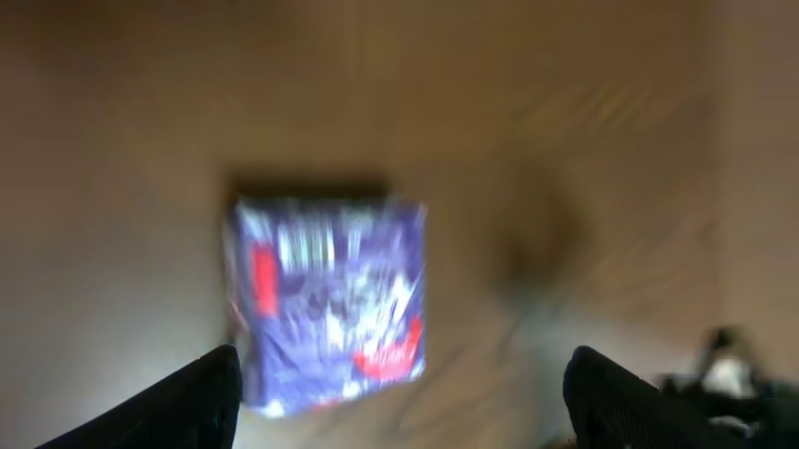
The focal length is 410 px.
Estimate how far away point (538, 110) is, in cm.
47.3
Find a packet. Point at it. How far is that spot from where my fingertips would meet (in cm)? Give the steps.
Where the fingertips would meet: pixel (397, 368), depth ≈ 9.5 cm
Packet: pixel (326, 306), depth ≈ 26.4 cm
Ahead = object depth − fingertip depth = 26.4 − 9.5 = 16.9 cm
Right of the fingertips ≈ -4.8 cm
Down from the fingertips ≈ 1.9 cm
Distance = √(ahead² + right² + down²) = √(16.9² + (-4.8)² + 1.9²) = 17.7 cm
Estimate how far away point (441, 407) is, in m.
0.397
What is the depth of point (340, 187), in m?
0.335
